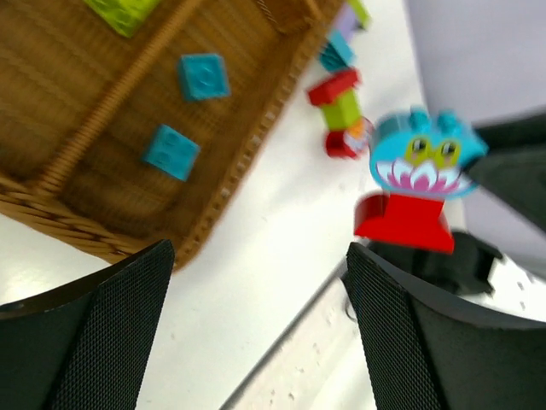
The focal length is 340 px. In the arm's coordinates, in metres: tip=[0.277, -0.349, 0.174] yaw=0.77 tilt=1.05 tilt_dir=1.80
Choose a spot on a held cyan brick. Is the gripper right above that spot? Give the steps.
Held cyan brick: at (426, 158)
Going straight down, the gripper lands at: (138, 221)
Offset right in the image ≈ 0.082 m
Offset up in the image ≈ 0.043 m
Image right, in the arm's axes = (cos(yaw), sin(yaw)) = (cos(0.77), sin(0.77)) = (0.718, 0.696)
Image up, in the arm's axes = (-sin(yaw), cos(yaw)) = (-0.696, 0.718)
Move = offset right × image right + offset up × image up = 0.082 × (0.718, 0.696) + 0.043 × (-0.696, 0.718) = (0.029, 0.088) m
Target = tip + move = (0.277, -0.349) + (0.029, 0.088) = (0.306, -0.261) m
Distance to move = √(0.029² + 0.088²) = 0.093 m
Lined up (within 0.02 m)? 0.093 ≥ 0.02, so no
